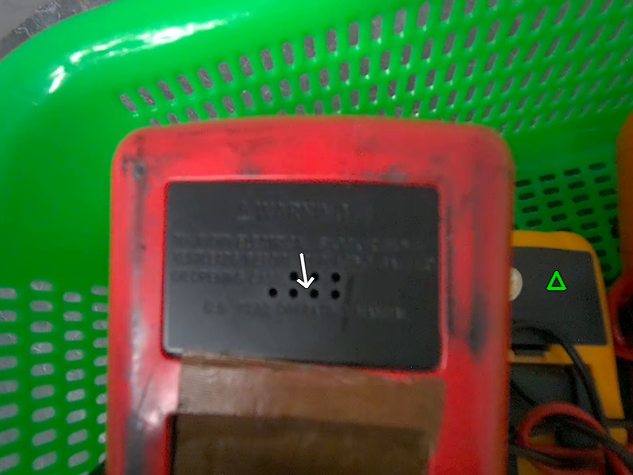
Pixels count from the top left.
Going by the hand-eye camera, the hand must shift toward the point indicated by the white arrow up.
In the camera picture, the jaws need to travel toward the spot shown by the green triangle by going up.
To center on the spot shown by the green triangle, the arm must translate right.
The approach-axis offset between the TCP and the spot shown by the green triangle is 5.0 cm.
